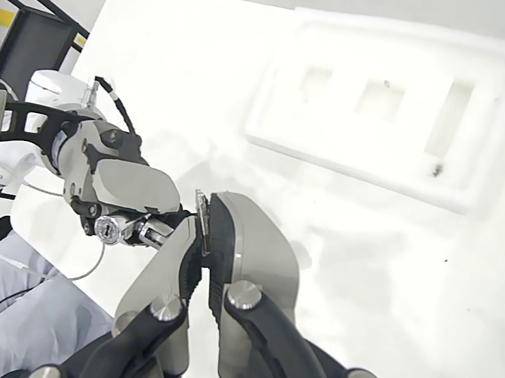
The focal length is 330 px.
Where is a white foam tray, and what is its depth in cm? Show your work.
Location: (399, 105)
Edges: (273, 55), (502, 132)
Apparent span = sqrt((502 - 273)^2 + (132 - 55)^2) = 242 px
Physical span ≈ 30.7 cm
Depth = focal length * physical span / apparent span = 330 * 30.7 / 242 = 41.9 cm
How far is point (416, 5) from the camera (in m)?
0.99
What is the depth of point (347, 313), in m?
0.43
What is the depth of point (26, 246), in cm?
81.2
